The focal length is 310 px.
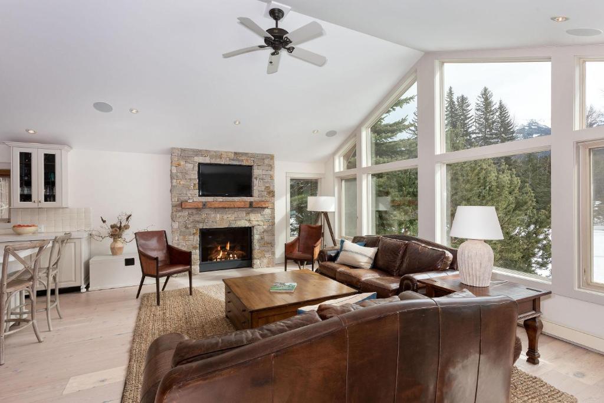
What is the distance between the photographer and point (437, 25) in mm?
2975

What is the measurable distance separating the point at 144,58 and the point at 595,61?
4638 millimetres

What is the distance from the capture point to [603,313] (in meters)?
2.76

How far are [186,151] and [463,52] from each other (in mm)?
4660

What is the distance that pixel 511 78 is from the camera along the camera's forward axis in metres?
3.63

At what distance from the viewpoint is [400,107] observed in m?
5.25

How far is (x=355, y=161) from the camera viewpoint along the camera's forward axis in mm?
6363

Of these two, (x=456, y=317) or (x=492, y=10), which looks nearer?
(x=456, y=317)

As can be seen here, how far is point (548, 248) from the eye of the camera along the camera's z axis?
3254mm

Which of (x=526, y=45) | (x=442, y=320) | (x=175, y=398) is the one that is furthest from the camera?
(x=526, y=45)

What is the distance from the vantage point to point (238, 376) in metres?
1.01

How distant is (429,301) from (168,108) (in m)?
4.47

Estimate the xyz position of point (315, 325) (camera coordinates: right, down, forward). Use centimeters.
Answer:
(5, 47, 116)

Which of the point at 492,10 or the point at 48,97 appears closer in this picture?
the point at 492,10

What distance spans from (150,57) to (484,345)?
4.09 m

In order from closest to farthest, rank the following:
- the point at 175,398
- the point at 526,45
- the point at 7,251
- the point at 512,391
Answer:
the point at 175,398 → the point at 512,391 → the point at 7,251 → the point at 526,45

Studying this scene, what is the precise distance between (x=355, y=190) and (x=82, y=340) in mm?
4991

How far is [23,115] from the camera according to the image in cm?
425

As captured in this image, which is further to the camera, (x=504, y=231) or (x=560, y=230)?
(x=504, y=231)

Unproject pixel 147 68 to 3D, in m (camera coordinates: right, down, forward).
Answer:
(-1.86, -1.60, 3.71)

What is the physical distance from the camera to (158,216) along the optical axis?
5.72m

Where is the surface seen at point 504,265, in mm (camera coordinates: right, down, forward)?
(2421, 764, 3695)

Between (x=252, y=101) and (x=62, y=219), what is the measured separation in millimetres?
3643
